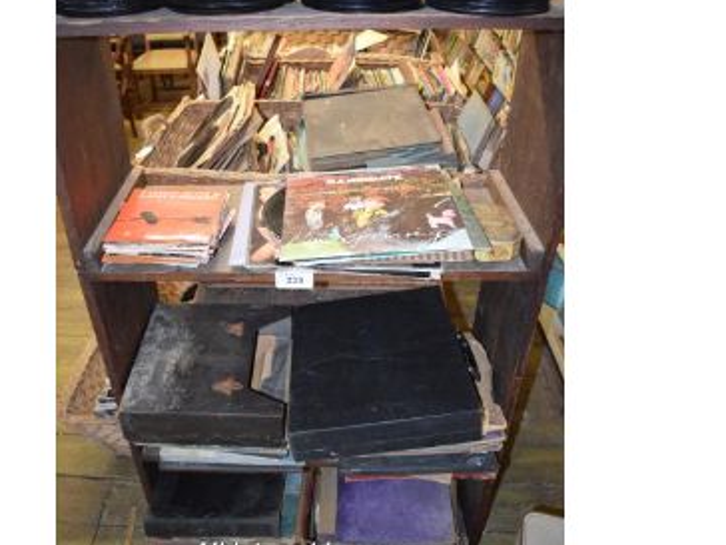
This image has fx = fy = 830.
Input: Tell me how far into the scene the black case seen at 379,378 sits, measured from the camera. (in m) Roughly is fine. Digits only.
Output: 1.47
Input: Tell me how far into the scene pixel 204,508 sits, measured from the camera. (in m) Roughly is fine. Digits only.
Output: 1.71
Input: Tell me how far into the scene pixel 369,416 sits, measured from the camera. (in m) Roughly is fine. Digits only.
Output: 1.40
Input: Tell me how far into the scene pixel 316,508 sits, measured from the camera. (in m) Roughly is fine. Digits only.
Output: 1.79
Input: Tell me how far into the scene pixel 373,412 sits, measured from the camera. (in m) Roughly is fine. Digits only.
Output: 1.41
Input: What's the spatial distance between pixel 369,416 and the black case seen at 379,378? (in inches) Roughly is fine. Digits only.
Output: 3
